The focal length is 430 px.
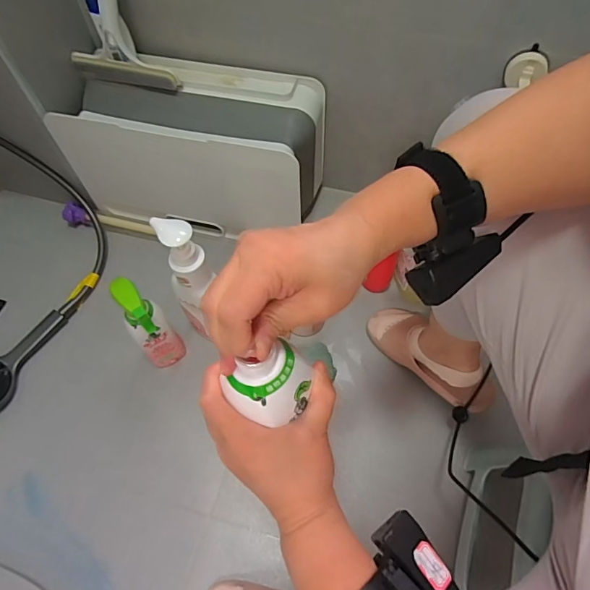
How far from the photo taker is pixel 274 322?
0.838 ft

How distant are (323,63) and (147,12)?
13.71 inches

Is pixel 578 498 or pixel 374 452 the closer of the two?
pixel 578 498

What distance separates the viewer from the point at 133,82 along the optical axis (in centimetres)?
81.7

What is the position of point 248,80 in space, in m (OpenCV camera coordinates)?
(-0.087, -0.402, 0.811)

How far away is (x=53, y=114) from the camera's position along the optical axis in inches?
30.44

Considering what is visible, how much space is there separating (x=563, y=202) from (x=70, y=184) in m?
0.971

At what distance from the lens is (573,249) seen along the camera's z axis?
35.3 centimetres

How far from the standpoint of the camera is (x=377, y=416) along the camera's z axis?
0.757 meters

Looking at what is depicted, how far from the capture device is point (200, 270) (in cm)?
64.6

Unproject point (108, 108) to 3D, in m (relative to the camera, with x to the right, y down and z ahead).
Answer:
(-0.356, -0.356, 0.828)

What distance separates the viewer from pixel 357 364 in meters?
0.797

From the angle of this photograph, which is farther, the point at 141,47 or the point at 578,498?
the point at 141,47

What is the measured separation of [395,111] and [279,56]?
241 mm

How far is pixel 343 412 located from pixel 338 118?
57.7cm

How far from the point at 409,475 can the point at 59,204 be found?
0.963 m

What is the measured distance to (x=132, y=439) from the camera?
750 mm

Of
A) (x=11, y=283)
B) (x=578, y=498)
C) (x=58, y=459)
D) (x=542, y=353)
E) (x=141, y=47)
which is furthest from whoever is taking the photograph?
(x=11, y=283)

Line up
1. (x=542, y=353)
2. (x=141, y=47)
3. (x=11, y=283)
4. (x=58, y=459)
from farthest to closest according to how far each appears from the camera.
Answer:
(x=11, y=283) → (x=141, y=47) → (x=58, y=459) → (x=542, y=353)

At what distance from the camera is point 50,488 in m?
0.716

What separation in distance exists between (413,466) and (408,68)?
678mm

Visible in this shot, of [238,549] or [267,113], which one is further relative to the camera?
[267,113]

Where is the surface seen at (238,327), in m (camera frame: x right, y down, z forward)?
(-0.030, 0.017, 0.230)
